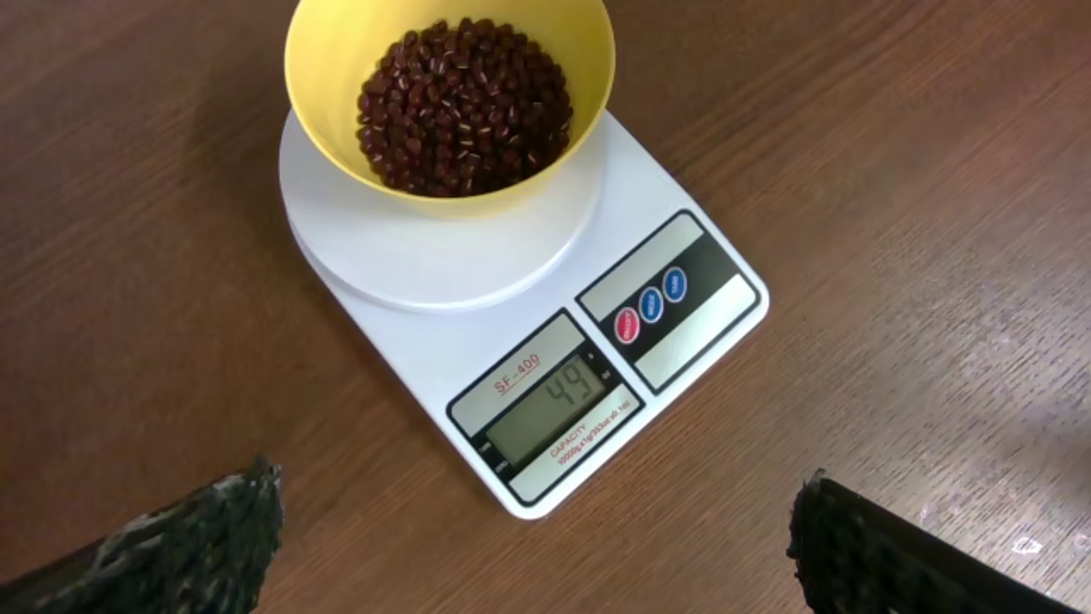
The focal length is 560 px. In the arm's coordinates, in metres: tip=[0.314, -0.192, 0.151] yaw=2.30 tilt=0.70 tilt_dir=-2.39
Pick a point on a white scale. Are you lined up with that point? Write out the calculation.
White scale: pixel (551, 312)
Spot straight below the gripper: (549, 471)
Gap right in the image ≈ 0.000 m
Gap up in the image ≈ 0.067 m
Image right, in the arm's axes = (cos(yaw), sin(yaw)) = (cos(2.30), sin(2.30)) = (-0.666, 0.746)
Image up, in the arm's axes = (-sin(yaw), cos(yaw)) = (-0.746, -0.666)
Move = gap right × image right + gap up × image up = 0.000 × (-0.666, 0.746) + 0.067 × (-0.746, -0.666) = (-0.050, -0.045) m
Goal = tip + move = (0.314, -0.192) + (-0.050, -0.045) = (0.264, -0.237) m
Length of the move = √((-0.050)² + (-0.045)²) = 0.067 m
Lined up (within 0.02 m)? 0.067 ≥ 0.02, so no
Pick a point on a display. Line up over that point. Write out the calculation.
Display: pixel (536, 420)
Spot straight below the gripper: (549, 471)
Gap right in the image ≈ -0.006 m
Gap up in the image ≈ 0.022 m
Image right, in the arm's axes = (cos(yaw), sin(yaw)) = (cos(2.30), sin(2.30)) = (-0.666, 0.746)
Image up, in the arm's axes = (-sin(yaw), cos(yaw)) = (-0.746, -0.666)
Move = gap right × image right + gap up × image up = -0.006 × (-0.666, 0.746) + 0.022 × (-0.746, -0.666) = (-0.012, -0.019) m
Goal = tip + move = (0.314, -0.192) + (-0.012, -0.019) = (0.302, -0.211) m
Length of the move = √((-0.012)² + (-0.019)²) = 0.022 m
Lined up before the move (within 0.02 m)? 0.022 ≥ 0.02, so no
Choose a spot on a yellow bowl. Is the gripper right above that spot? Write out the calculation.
Yellow bowl: pixel (343, 33)
Spot straight below the gripper: (549, 471)
Gap right in the image ≈ -0.083 m
Gap up in the image ≈ 0.170 m
Image right, in the arm's axes = (cos(yaw), sin(yaw)) = (cos(2.30), sin(2.30)) = (-0.666, 0.746)
Image up, in the arm's axes = (-sin(yaw), cos(yaw)) = (-0.746, -0.666)
Move = gap right × image right + gap up × image up = -0.083 × (-0.666, 0.746) + 0.170 × (-0.746, -0.666) = (-0.072, -0.175) m
Goal = tip + move = (0.314, -0.192) + (-0.072, -0.175) = (0.242, -0.367) m
Length of the move = √((-0.072)² + (-0.175)²) = 0.189 m
Lined up (within 0.02 m)? 0.189 ≥ 0.02, so no
